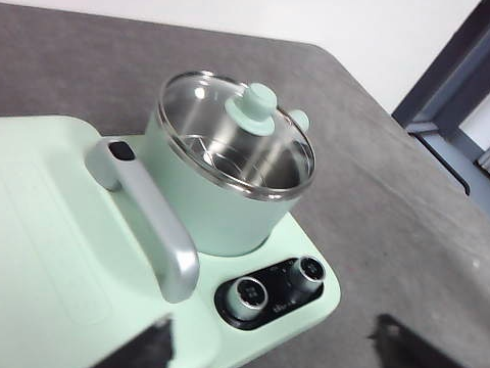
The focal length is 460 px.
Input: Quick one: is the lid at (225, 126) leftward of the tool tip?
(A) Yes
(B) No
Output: (A)
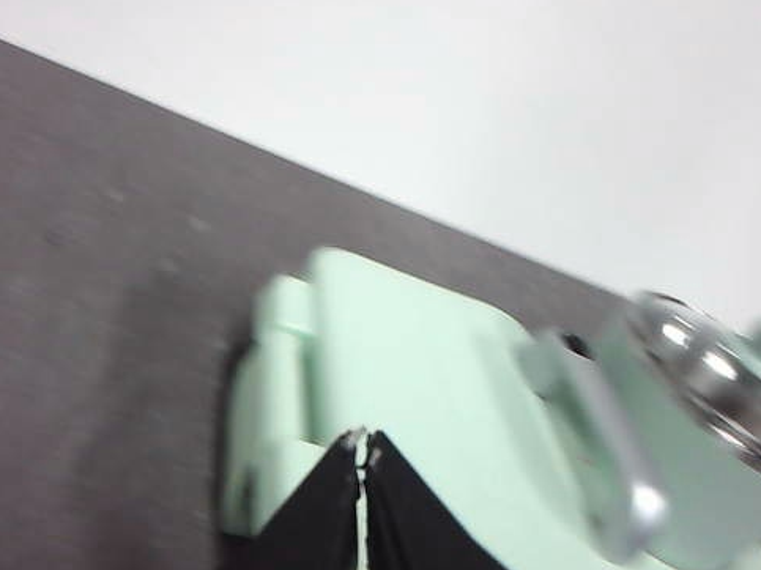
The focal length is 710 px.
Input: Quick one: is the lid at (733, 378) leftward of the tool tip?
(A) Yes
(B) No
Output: (B)
